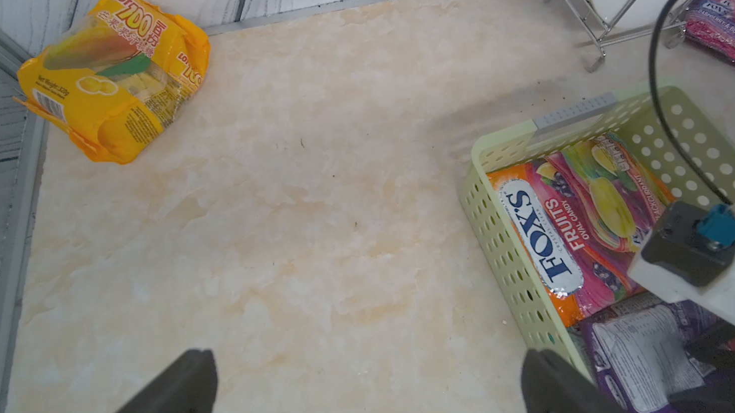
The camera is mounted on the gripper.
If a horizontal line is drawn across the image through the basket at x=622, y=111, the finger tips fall below it.
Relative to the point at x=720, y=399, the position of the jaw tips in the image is higher.
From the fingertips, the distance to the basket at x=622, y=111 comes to 341 millimeters.
